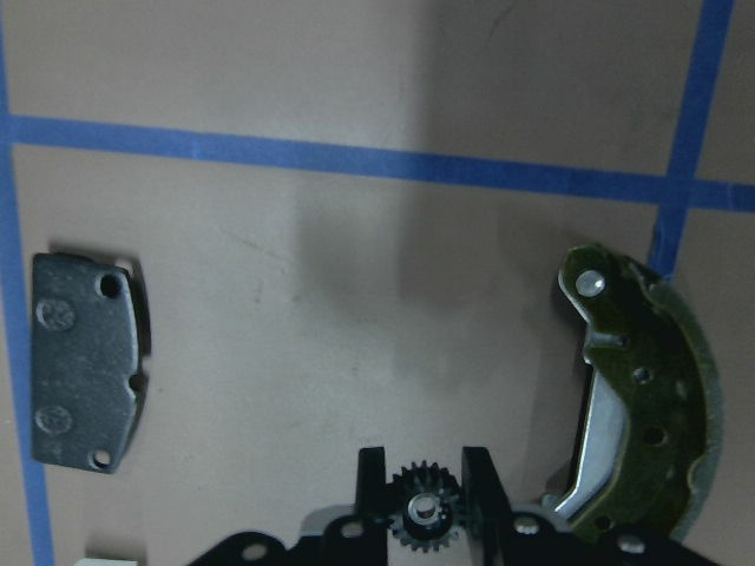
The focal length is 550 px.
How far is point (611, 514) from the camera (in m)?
0.21
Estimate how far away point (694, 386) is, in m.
0.18
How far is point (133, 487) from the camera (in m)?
0.24
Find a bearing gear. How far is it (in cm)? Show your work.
Location: (426, 519)
Edge pixels: (396, 509), (460, 504)
Size in the image = √((460 - 396)² + (509 - 504)²) = 64 px
True size ≈ 1.7 cm
Depth = focal length · true size / size in the image = 550 · 1.7 / 64 = 14.6 cm
